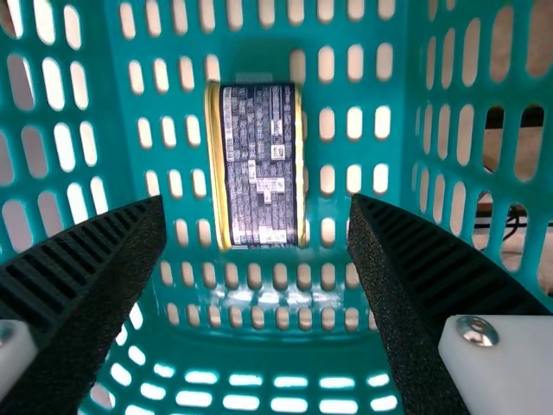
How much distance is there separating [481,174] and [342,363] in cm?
18.1

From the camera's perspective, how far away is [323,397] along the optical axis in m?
0.236

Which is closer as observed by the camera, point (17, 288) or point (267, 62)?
point (17, 288)

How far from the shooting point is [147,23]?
22.2cm

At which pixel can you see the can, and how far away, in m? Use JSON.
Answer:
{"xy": [259, 164], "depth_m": 0.185}

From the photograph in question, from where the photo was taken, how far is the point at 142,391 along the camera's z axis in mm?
242

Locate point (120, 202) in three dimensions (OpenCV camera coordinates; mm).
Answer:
(-113, 0, 242)

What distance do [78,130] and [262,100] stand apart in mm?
119

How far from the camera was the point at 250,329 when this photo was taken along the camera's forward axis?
0.920ft

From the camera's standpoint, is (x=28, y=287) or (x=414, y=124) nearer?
(x=28, y=287)

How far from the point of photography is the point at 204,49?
0.731 ft

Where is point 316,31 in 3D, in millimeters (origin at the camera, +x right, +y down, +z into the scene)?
(25, -108, 212)

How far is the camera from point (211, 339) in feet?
0.932

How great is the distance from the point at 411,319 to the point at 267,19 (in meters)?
0.200

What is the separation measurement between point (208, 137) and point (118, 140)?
0.092m

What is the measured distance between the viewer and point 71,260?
0.296ft

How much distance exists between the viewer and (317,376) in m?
0.251

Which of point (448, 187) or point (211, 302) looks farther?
point (211, 302)
